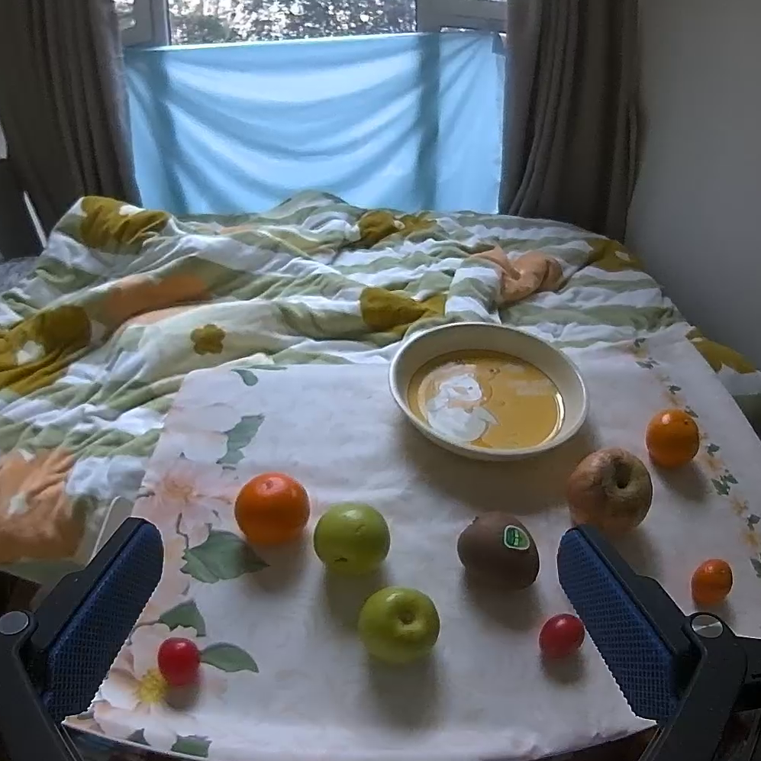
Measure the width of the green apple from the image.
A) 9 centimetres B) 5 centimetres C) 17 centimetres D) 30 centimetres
B
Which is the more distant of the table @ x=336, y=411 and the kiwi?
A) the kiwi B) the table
B
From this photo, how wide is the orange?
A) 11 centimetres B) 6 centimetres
B
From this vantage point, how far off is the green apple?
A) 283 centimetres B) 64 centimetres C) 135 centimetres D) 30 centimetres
D
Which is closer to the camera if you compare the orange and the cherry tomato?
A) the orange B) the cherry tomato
B
